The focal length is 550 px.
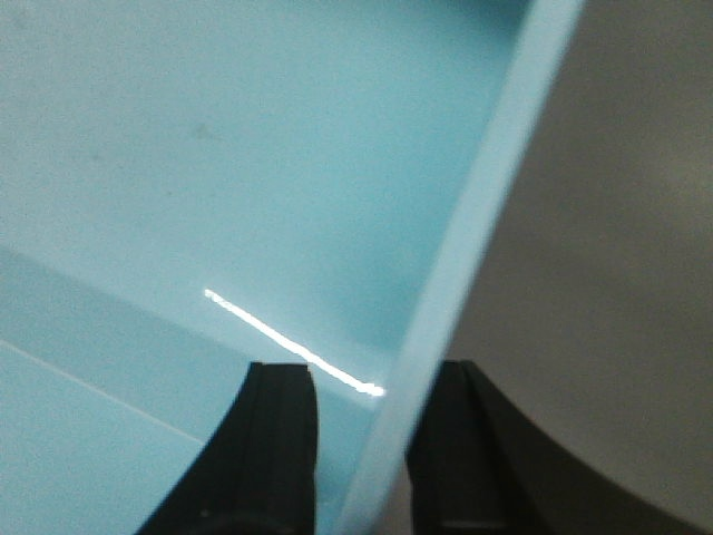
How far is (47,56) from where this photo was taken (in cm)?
20.6

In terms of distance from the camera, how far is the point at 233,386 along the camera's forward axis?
0.738 ft

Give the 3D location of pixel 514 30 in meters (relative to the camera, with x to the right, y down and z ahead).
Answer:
(0.064, -0.088, 0.223)

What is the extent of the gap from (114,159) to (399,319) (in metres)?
0.131

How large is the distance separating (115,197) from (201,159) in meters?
0.035

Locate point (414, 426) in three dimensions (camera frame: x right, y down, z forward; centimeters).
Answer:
(1.0, 3.0, 9.6)

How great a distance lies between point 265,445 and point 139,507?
15.1cm

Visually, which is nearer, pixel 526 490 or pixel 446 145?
pixel 526 490

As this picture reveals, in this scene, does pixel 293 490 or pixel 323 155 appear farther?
pixel 323 155

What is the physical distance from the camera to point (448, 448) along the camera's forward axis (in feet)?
0.285

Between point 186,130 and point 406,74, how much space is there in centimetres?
8.8

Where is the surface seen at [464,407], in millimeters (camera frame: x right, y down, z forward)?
(19, 27, 96)

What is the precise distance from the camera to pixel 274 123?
0.718 feet

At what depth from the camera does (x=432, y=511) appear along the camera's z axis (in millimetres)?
79

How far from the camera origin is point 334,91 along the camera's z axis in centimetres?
21.6

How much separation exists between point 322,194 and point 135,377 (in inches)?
4.07

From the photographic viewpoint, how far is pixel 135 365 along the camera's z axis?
0.215 metres

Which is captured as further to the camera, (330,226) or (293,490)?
(330,226)

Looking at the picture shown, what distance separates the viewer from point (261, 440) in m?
0.083

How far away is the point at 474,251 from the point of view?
0.130 meters
